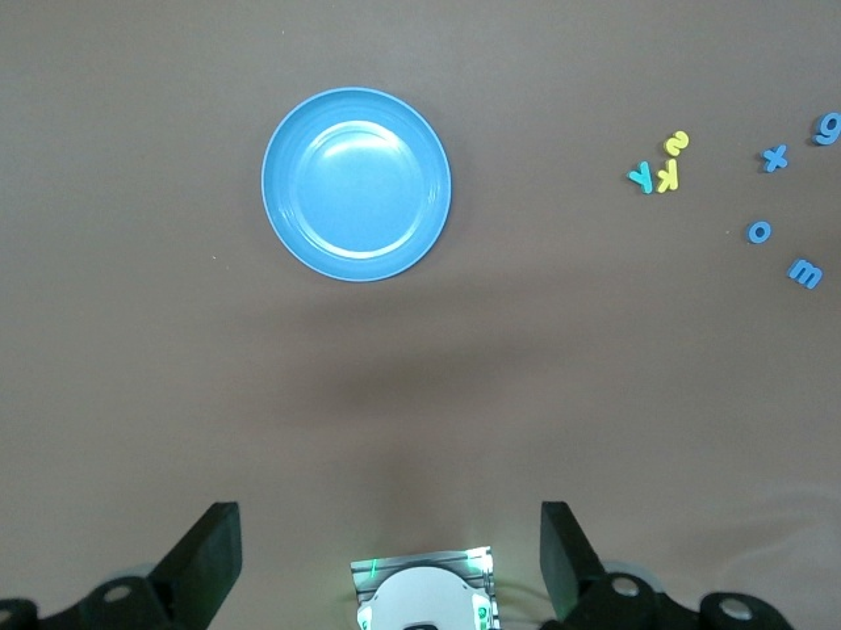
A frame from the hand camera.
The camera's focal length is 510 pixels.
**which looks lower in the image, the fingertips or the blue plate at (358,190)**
the fingertips

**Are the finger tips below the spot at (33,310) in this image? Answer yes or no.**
yes

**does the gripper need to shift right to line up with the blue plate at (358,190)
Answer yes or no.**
no

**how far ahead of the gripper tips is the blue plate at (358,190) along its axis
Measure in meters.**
~0.400 m

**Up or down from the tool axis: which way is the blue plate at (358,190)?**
up

